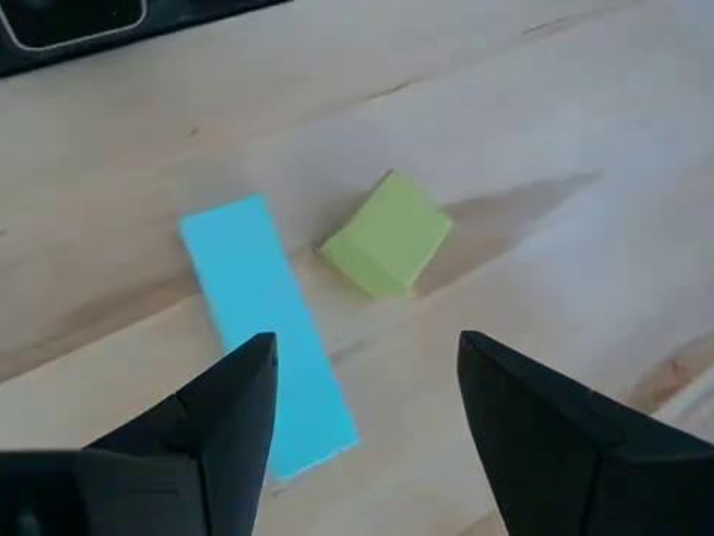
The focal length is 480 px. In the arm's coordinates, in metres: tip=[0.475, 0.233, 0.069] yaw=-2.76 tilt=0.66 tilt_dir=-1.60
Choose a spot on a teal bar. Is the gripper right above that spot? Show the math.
Teal bar: at (284, 317)
Where the gripper would land: (315, 362)
Gap right in the image ≈ -0.011 m
Gap up in the image ≈ 0.014 m
Image right, in the arm's axes = (cos(yaw), sin(yaw)) = (cos(-2.76), sin(-2.76)) = (-0.928, -0.372)
Image up, in the arm's axes = (-sin(yaw), cos(yaw)) = (0.372, -0.928)
Move = gap right * image right + gap up * image up = -0.011 * (-0.928, -0.372) + 0.014 * (0.372, -0.928) = (0.015, -0.009) m
New position = tip + move = (0.475, 0.233) + (0.015, -0.009) = (0.490, 0.224) m
Length of the move = sqrt(0.015^2 + (-0.009)^2) = 0.017 m
Lined up (within 0.02 m)? 0.017 < 0.02, so yes
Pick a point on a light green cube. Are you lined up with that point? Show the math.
Light green cube: at (386, 235)
Where the gripper would land: (315, 362)
Gap right in the image ≈ 0.020 m
Gap up in the image ≈ 0.041 m
Image right, in the arm's axes = (cos(yaw), sin(yaw)) = (cos(-2.76), sin(-2.76)) = (-0.928, -0.372)
Image up, in the arm's axes = (-sin(yaw), cos(yaw)) = (0.372, -0.928)
Move = gap right * image right + gap up * image up = 0.020 * (-0.928, -0.372) + 0.041 * (0.372, -0.928) = (-0.003, -0.045) m
New position = tip + move = (0.475, 0.233) + (-0.003, -0.045) = (0.472, 0.188) m
Length of the move = sqrt((-0.003)^2 + (-0.045)^2) = 0.045 m
Lined up (within 0.02 m)? 0.045 >= 0.02, so no
